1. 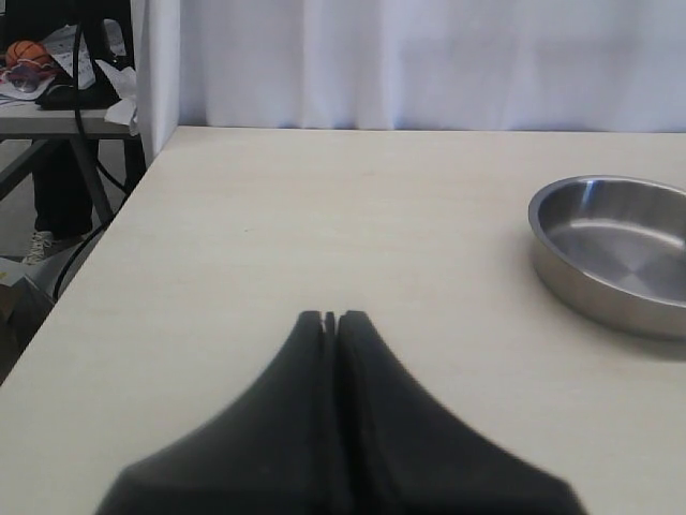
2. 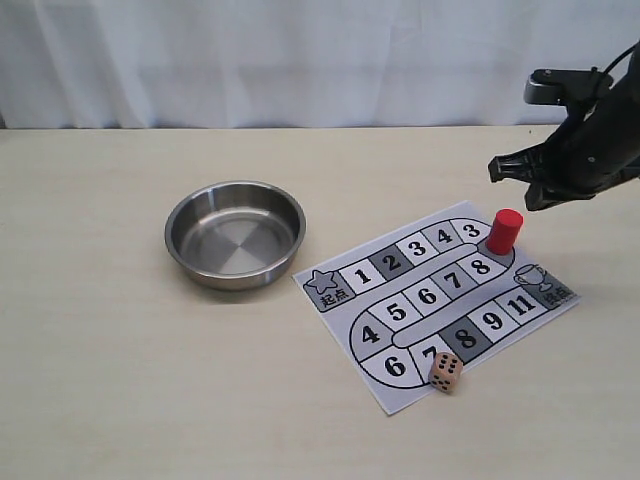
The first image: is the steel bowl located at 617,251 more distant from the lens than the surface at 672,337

Yep.

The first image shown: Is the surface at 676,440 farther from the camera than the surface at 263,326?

Nope.

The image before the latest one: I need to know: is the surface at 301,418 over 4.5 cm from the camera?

Yep.

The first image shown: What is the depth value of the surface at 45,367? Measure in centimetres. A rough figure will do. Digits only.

36

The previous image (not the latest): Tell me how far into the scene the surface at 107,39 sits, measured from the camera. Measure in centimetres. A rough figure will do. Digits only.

82

